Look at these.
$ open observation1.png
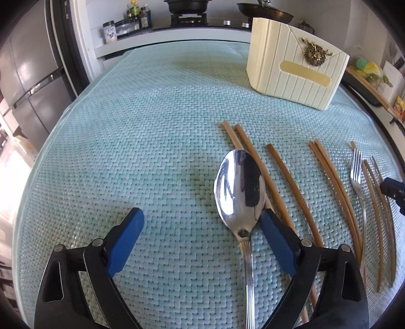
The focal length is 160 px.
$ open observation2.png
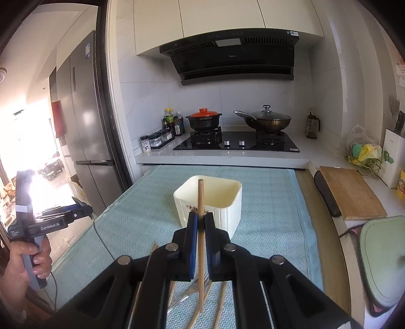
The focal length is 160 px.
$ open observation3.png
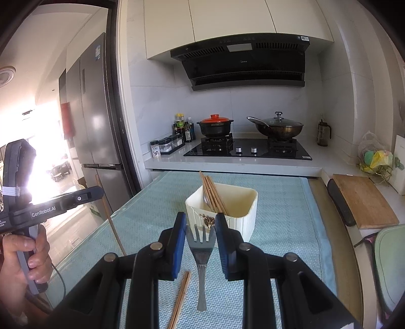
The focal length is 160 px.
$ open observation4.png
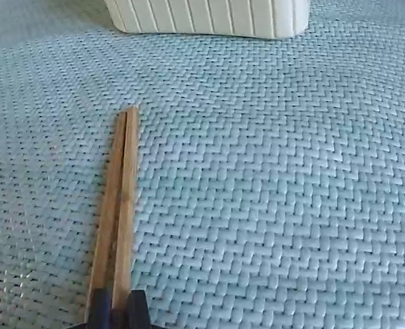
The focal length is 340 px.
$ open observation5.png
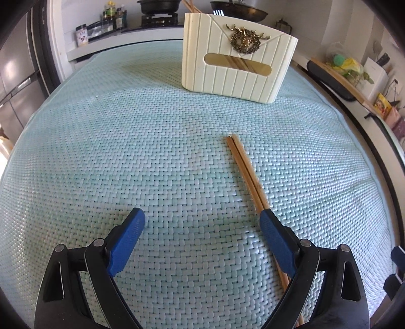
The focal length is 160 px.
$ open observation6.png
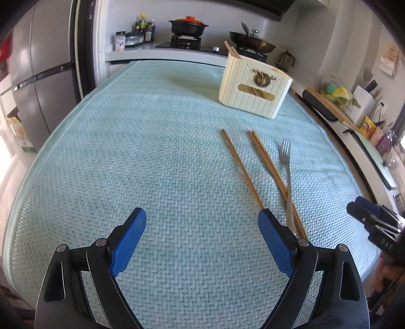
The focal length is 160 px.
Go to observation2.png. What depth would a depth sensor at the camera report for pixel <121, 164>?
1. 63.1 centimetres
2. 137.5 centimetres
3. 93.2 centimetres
3
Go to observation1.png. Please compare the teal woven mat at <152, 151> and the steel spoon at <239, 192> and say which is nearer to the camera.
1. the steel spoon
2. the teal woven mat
1
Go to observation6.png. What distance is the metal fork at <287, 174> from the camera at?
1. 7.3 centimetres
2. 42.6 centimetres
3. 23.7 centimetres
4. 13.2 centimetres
3
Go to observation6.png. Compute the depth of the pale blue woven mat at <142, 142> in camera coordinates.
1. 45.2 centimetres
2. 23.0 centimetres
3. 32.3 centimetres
2
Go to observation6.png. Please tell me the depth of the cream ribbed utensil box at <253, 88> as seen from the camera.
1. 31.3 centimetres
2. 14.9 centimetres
1
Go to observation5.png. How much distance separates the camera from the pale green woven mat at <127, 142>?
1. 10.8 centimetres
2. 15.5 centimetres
2
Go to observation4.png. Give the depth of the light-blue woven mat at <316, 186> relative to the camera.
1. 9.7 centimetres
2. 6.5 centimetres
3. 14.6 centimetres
3
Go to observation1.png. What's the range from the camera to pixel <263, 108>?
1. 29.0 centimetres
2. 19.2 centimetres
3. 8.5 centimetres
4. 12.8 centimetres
2
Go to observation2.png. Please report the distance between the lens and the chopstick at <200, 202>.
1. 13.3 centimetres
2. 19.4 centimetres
1
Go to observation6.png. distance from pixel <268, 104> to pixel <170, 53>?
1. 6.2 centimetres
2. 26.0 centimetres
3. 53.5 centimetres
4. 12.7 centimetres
3
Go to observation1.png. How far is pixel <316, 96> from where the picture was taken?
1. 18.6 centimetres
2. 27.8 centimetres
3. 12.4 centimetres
1
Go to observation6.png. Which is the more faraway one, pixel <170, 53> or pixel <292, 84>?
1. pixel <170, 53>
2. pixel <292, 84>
2
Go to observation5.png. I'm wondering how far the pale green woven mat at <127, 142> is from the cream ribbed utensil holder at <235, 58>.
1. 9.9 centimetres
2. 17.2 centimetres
2
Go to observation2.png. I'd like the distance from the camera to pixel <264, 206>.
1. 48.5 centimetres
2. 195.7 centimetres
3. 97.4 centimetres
1
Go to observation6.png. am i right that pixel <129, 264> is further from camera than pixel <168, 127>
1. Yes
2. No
2
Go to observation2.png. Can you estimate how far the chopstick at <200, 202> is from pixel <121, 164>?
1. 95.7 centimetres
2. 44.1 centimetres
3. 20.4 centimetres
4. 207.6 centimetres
1
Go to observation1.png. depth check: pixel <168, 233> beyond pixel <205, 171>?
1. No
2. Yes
1
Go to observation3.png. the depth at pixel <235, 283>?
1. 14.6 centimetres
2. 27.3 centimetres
2
